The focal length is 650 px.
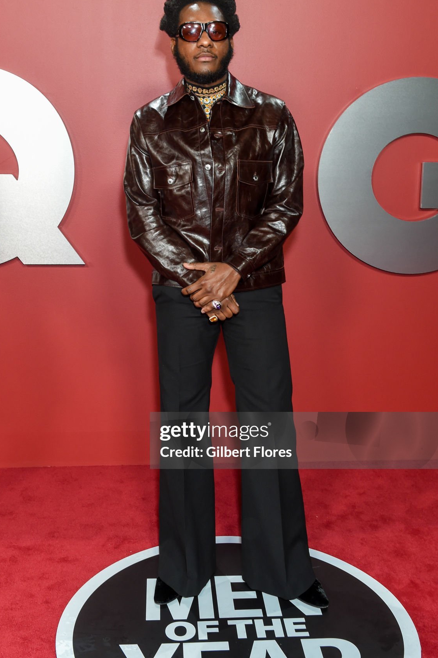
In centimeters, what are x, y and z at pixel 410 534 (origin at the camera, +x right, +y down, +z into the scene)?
(77, 83, 269)

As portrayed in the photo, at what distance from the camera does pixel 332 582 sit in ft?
7.76

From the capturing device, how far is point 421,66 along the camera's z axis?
115 inches

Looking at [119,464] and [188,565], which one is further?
[119,464]

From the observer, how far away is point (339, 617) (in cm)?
218

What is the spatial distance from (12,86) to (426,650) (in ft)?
8.76

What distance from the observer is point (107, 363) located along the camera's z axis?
318 cm

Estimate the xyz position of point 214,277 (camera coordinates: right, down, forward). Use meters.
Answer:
(-0.01, -0.16, 2.07)

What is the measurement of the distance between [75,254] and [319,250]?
3.77 feet

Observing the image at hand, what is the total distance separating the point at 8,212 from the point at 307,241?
1.39 m

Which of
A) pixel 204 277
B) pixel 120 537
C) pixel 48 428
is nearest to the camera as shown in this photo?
pixel 204 277

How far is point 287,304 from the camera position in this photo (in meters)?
3.16

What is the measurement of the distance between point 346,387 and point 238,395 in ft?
3.80

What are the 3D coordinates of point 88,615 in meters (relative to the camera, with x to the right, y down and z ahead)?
(-0.43, 0.94, 2.17)

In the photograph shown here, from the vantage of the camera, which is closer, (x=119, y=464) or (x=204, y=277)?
(x=204, y=277)

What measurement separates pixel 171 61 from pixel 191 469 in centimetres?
176

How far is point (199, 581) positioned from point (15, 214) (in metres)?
1.76

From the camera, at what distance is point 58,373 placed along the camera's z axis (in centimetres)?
317

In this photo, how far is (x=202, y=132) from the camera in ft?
7.06

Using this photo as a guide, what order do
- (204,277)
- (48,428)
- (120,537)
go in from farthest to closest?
(48,428), (120,537), (204,277)

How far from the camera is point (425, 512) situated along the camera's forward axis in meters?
2.87

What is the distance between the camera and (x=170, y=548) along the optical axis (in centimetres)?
232

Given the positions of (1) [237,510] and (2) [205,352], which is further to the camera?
(1) [237,510]
